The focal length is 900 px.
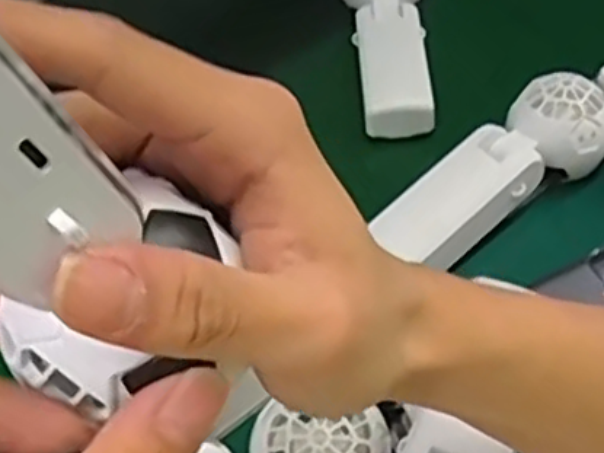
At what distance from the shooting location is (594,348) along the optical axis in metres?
0.260

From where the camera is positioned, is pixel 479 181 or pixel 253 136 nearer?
pixel 253 136

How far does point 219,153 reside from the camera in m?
0.199

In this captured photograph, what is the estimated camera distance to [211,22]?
171.8 cm

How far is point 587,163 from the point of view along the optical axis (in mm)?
509

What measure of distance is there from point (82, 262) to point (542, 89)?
1.308 feet

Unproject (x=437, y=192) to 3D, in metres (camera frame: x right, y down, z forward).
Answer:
(0.077, -0.019, 0.506)

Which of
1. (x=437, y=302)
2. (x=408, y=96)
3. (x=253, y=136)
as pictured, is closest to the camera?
(x=253, y=136)

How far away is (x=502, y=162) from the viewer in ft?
1.622

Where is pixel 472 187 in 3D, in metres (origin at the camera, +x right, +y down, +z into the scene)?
(0.096, -0.022, 0.496)

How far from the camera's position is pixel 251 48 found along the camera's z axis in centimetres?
177.0

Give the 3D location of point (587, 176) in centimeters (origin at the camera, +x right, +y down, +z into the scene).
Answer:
(17.1, -3.0, 52.4)

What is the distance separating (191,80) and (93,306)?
0.175 feet

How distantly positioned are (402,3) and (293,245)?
1.494ft

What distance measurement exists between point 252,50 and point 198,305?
163.7cm

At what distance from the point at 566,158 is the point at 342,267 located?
344 mm

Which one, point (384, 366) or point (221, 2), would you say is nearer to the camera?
point (384, 366)

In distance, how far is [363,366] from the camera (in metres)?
0.205

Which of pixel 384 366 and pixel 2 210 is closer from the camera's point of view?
pixel 2 210

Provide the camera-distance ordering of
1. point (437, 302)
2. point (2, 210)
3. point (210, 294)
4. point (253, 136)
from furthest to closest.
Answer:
point (437, 302) → point (253, 136) → point (210, 294) → point (2, 210)

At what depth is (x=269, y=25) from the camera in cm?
170.1

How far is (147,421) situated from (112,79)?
0.235ft

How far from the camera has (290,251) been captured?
0.202 meters
